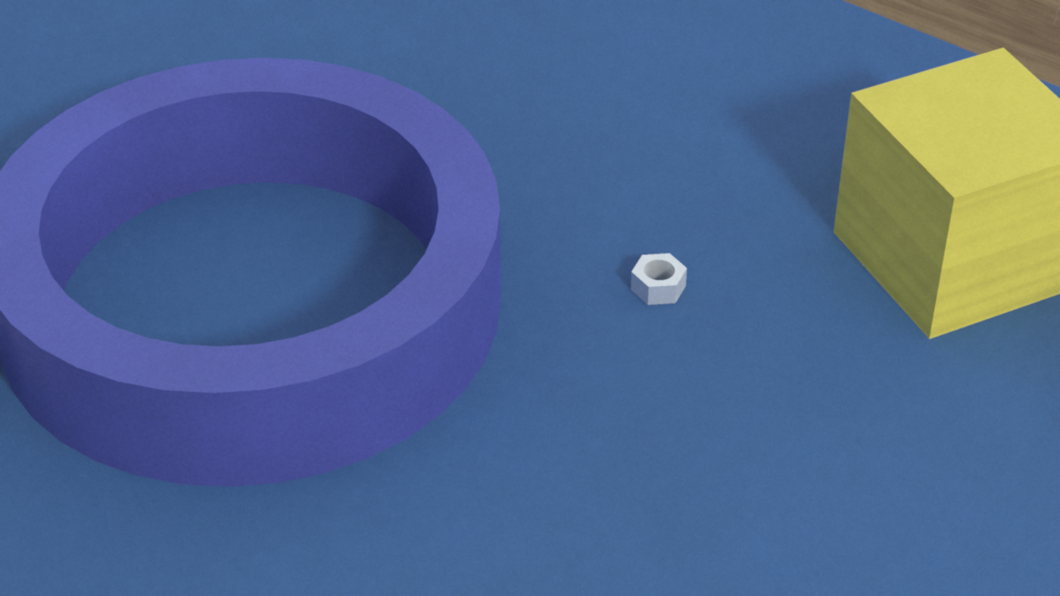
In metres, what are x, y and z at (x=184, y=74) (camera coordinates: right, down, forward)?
(-0.071, -0.046, 0.435)

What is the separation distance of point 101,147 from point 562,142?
0.10m

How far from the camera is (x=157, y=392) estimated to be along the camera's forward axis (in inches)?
14.46

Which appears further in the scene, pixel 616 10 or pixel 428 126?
pixel 616 10

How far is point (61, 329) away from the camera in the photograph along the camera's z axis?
0.38 metres

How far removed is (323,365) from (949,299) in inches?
4.85

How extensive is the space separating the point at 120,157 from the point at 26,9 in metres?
0.09

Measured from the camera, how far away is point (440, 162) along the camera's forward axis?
1.356ft

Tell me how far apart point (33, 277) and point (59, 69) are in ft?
0.34

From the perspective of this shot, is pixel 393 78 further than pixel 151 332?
Yes

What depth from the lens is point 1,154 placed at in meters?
0.45

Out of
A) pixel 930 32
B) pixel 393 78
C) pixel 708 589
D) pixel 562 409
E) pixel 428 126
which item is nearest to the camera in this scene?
pixel 708 589

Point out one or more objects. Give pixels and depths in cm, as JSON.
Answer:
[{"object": "block", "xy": [955, 190], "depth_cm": 38.9}]

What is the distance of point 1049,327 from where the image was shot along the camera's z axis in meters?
0.41

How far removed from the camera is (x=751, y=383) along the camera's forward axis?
40.2 centimetres

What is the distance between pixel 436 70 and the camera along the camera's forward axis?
47.7cm

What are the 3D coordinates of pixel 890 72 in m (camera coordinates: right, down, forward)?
(0.082, -0.051, 0.477)

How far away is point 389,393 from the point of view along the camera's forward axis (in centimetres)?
38.0
